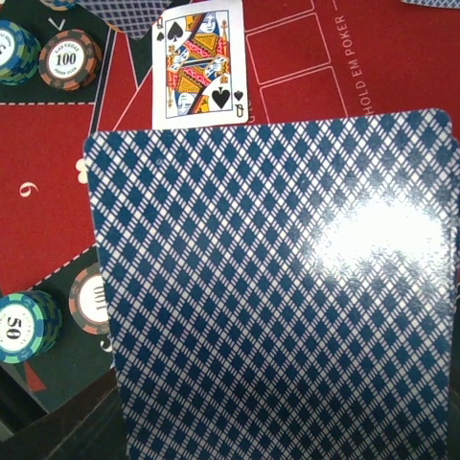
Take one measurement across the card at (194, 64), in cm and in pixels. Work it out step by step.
Physical size ≈ 6.1 cm
Endpoints: (153, 66), (246, 62)
Apparent size = √((246 - 153)² + (66 - 62)²) = 93 px
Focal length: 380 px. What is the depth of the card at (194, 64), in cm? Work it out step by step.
Distance = focal length × physical size / apparent size = 380 × 6.1 / 93 = 24.9 cm
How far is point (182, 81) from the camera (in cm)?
23.4
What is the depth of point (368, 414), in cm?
6.5
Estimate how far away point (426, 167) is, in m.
0.060
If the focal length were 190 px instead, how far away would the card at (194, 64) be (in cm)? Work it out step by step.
Distance = focal length × physical size / apparent size = 190 × 6.1 / 93 = 12.5 cm
